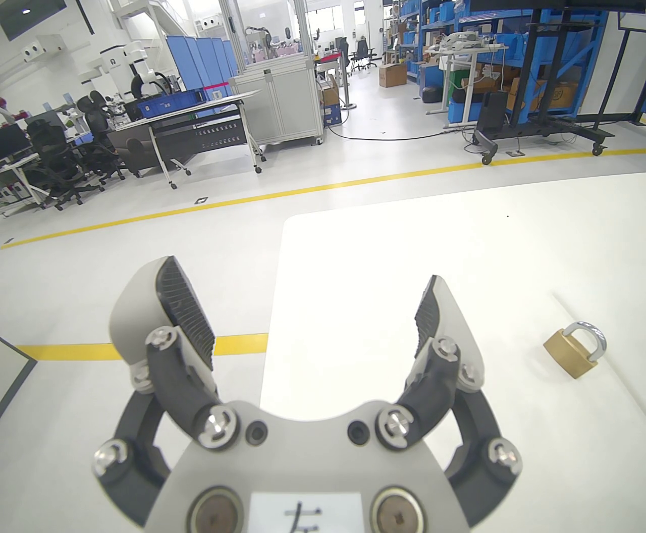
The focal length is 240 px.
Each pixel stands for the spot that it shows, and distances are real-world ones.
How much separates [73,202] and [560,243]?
4.79 meters

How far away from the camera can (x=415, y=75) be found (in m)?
4.55

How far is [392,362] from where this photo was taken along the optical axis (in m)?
0.28

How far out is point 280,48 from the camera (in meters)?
2.66

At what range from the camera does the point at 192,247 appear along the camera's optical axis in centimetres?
180.3

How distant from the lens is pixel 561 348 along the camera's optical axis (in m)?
0.24

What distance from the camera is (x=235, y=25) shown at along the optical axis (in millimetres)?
2327

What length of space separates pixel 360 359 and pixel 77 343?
5.791ft

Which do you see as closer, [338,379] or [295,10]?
[338,379]

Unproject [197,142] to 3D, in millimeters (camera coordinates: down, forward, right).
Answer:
(-1405, 2670, -1321)

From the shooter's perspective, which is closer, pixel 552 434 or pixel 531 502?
pixel 531 502

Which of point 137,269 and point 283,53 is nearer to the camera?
point 137,269

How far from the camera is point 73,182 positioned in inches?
124.96

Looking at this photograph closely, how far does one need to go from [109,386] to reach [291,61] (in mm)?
3172

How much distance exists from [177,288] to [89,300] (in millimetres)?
2106

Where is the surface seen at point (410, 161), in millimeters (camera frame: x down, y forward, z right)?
(-980, 2212, 898)

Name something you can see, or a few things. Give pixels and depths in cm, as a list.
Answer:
- padlock (575,352): 22.5 cm

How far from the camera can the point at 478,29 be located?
283.1 cm
